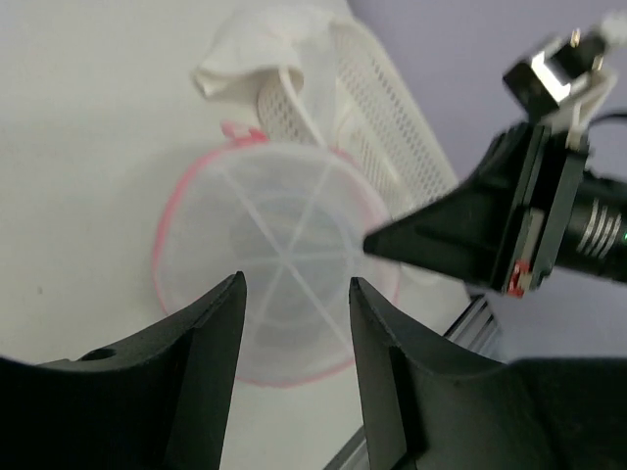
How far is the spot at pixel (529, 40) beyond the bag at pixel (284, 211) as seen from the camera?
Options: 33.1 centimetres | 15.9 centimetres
33.1 centimetres
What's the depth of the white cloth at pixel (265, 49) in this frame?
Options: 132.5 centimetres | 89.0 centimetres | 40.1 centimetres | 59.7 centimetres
40.1 centimetres
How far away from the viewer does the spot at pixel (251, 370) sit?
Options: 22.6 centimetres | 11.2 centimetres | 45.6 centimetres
22.6 centimetres
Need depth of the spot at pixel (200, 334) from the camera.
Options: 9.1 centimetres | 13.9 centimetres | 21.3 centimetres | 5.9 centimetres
9.1 centimetres
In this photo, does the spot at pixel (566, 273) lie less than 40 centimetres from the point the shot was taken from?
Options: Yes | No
No
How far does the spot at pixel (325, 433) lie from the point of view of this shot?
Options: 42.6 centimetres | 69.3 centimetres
42.6 centimetres
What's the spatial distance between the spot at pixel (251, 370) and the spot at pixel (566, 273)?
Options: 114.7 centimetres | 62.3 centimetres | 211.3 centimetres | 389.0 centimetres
62.3 centimetres
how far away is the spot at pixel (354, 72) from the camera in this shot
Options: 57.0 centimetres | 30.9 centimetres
57.0 centimetres
